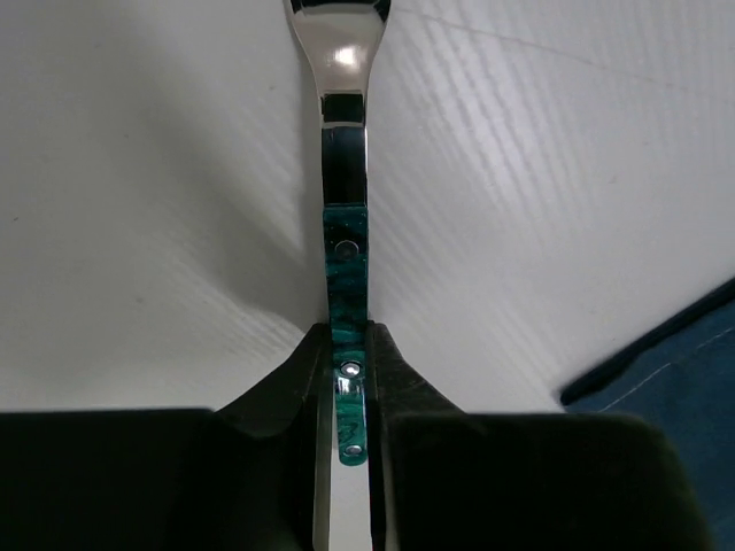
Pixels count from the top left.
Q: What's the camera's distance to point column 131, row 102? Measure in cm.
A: 9.9 centimetres.
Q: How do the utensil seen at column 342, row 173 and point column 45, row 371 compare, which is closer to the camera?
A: The utensil seen at column 342, row 173.
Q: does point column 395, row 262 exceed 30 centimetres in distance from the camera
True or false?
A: False.
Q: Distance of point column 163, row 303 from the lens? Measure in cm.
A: 12.8 centimetres.
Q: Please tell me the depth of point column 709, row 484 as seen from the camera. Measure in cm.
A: 26.9 centimetres.
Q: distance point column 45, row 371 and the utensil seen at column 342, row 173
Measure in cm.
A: 10.7 centimetres.
